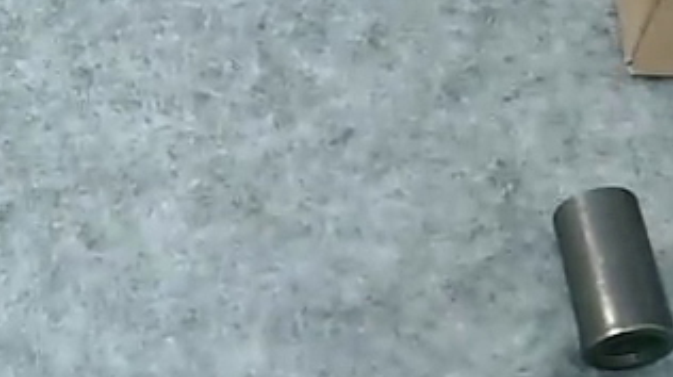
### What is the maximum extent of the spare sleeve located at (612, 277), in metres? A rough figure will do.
0.03 m

